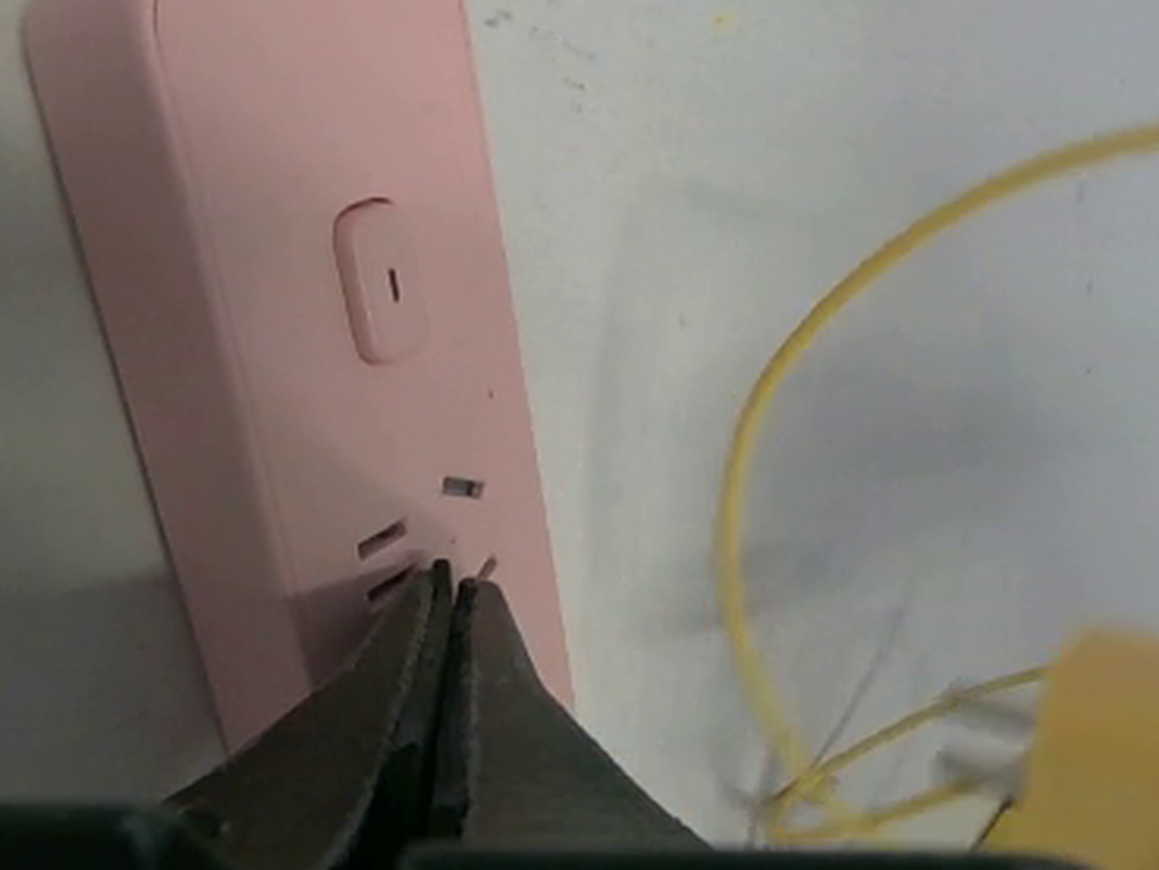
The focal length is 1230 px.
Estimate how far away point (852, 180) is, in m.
0.272
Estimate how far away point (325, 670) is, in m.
0.138
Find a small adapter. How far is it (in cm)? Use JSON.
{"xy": [262, 95], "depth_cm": 12.0}
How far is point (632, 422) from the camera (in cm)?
22.5
